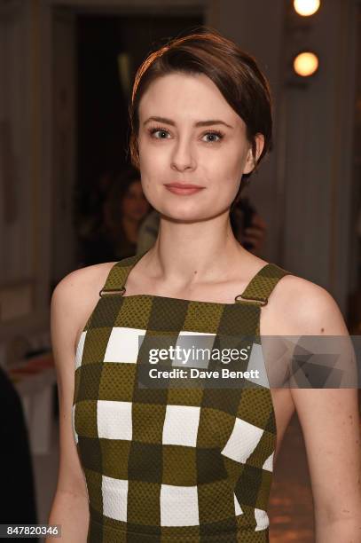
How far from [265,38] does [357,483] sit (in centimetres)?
633

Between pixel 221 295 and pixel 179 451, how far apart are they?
27 centimetres

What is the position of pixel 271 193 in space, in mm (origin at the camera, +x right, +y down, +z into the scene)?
(780, -662, 7637)

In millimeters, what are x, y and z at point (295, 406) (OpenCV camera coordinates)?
(195, 229, 1516)

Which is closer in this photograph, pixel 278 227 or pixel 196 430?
pixel 196 430

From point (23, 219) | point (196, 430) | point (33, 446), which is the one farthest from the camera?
point (23, 219)

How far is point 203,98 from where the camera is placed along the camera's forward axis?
4.80ft

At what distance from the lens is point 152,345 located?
5.00 ft

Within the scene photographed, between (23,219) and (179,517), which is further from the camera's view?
(23,219)

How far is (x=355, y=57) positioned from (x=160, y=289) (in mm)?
7078

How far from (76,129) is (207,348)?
8.87 metres

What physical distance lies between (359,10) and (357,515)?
741cm

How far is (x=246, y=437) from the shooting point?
4.82ft

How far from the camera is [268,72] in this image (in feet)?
23.6

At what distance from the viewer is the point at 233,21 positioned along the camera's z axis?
7406mm

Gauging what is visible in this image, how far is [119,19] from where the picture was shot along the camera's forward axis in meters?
10.4

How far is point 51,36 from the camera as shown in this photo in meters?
7.37

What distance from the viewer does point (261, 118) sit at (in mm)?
1550

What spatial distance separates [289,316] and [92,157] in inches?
355

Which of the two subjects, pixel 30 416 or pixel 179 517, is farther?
pixel 30 416

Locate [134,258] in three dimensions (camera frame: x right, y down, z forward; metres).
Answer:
(-0.09, -0.02, 1.70)

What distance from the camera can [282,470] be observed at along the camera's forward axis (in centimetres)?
506

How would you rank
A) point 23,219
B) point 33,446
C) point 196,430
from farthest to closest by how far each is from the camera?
point 23,219 > point 33,446 > point 196,430
